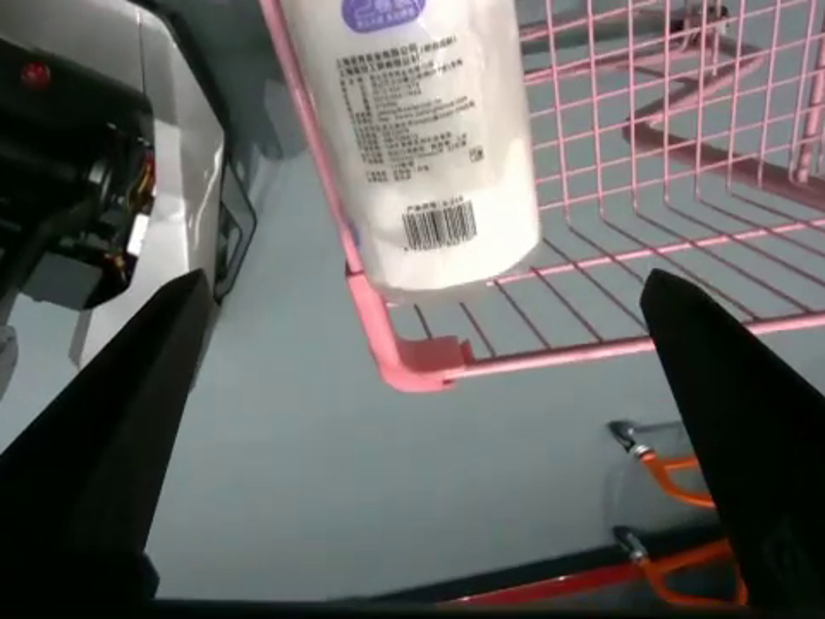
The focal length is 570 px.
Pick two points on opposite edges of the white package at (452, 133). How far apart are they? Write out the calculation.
True span ~ 7.5 cm
Edge pixels: (327, 149), (529, 124)
Span in pixels = sqrt((529 - 327)**2 + (149 - 124)**2) = 204 px
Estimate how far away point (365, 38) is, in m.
0.180
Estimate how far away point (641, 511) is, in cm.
158.4
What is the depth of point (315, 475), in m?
1.383
